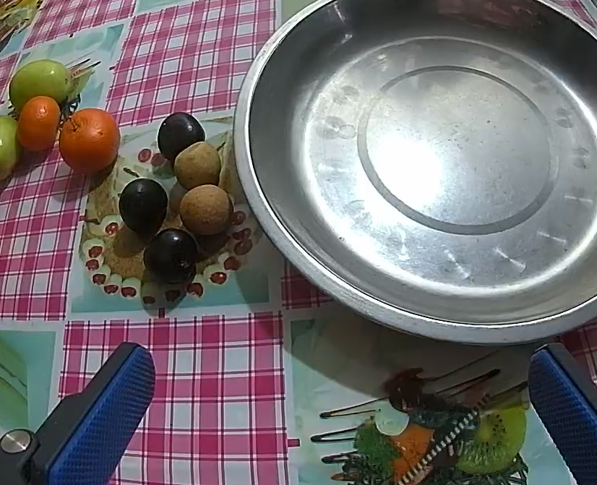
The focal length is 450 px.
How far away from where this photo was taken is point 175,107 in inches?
10.53

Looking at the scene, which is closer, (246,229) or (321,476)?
(321,476)

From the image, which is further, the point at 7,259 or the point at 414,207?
the point at 7,259

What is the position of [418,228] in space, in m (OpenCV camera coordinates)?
(0.059, -0.007, 0.212)

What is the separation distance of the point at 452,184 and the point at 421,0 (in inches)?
5.24

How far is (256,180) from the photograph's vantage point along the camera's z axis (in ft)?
0.650

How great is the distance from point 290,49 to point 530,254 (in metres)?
0.172

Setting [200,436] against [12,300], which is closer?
[200,436]

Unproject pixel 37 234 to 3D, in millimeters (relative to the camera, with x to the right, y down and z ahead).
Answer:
(-165, -3, 246)

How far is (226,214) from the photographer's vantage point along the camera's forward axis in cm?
21.5

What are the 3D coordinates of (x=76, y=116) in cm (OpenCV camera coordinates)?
(-13.5, -7.3, 23.6)

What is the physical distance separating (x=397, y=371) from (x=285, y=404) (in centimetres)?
5.0

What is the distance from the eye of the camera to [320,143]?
0.238m

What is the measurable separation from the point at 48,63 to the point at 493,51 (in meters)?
0.311

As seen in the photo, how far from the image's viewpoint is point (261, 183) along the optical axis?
0.653 ft

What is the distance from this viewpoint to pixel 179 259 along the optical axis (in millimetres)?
206

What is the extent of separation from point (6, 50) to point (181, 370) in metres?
0.366

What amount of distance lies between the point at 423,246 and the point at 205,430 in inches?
5.25

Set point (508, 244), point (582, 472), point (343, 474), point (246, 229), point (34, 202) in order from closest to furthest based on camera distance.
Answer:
point (582, 472), point (343, 474), point (508, 244), point (246, 229), point (34, 202)

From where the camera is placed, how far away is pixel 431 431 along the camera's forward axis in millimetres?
166

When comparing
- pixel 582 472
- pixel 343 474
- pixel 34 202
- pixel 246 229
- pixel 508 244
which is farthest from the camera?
pixel 34 202

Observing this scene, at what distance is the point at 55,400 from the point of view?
0.201 meters

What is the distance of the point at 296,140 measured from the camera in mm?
236
